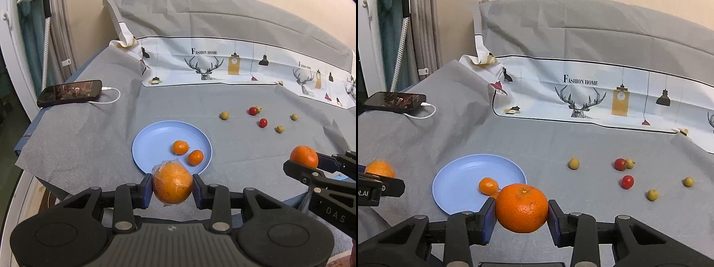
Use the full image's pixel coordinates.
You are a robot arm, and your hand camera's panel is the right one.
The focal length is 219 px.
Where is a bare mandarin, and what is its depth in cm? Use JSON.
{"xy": [522, 208], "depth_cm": 12.4}
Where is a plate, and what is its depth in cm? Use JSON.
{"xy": [463, 182], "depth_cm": 47.1}
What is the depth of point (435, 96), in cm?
52.0
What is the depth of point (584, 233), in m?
0.080
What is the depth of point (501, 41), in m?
0.764
